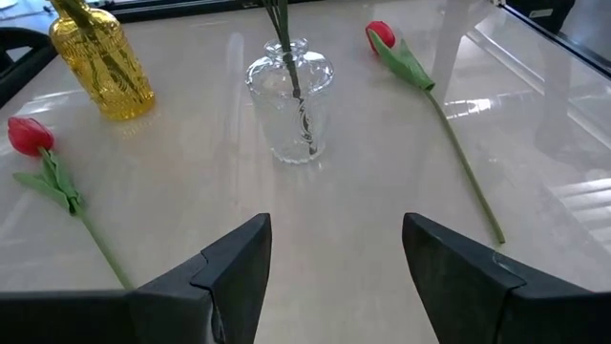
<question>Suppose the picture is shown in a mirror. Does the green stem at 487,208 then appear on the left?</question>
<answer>yes</answer>
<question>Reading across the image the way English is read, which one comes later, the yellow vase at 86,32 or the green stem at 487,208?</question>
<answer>the green stem</answer>
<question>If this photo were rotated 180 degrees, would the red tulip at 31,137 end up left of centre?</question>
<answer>no</answer>
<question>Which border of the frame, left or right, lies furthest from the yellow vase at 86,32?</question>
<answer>right</answer>
